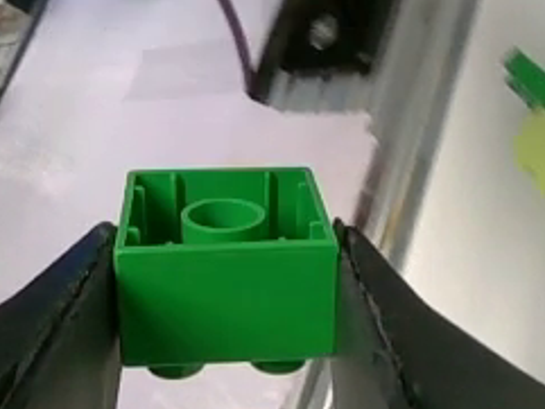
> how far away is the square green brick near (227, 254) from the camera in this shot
12.8 cm
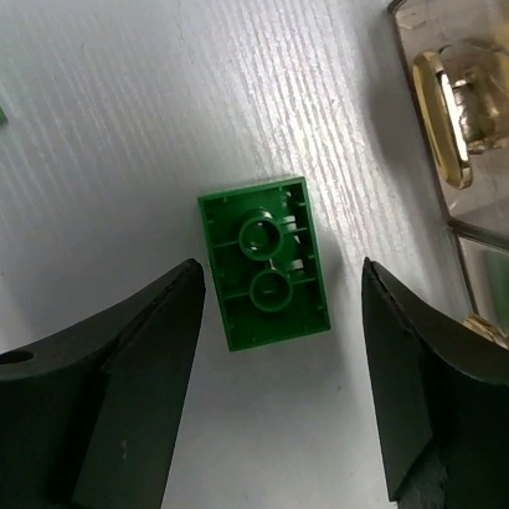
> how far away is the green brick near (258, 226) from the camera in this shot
14.2 cm
